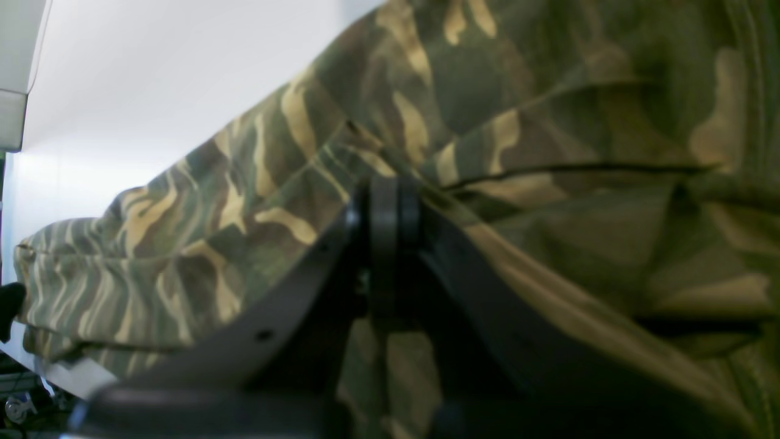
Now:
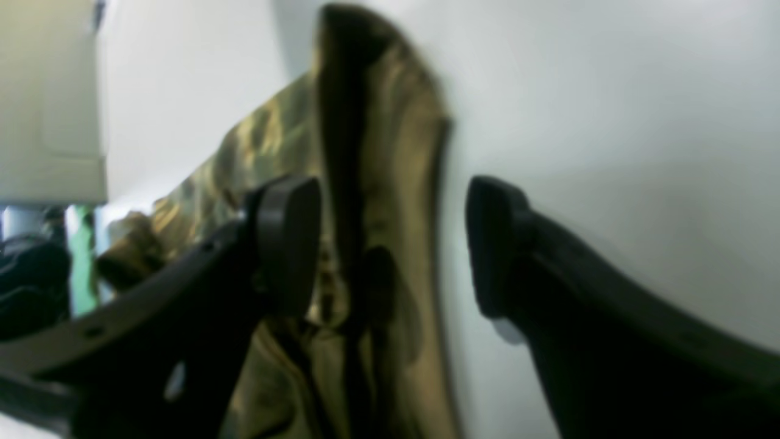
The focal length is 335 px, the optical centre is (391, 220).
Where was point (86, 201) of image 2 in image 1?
[3, 145]
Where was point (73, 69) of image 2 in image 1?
out of view
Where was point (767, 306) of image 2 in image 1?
out of view
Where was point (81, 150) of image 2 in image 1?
[7, 83]
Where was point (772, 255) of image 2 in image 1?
out of view
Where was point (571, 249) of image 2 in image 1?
on the gripper
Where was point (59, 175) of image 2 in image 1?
out of view
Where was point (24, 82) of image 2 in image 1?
out of view
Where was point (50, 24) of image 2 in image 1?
out of view
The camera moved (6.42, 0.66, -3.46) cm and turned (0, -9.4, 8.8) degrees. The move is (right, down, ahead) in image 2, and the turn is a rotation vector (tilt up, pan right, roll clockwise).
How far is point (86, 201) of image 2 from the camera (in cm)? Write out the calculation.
Same point in image 1: (3, 145)
Lens distortion: too large to triangulate
Estimated depth ≈ 67.7 cm
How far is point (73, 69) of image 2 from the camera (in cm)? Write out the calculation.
Same point in image 1: out of view, so can't triangulate
Estimated depth ≈ 66.7 cm
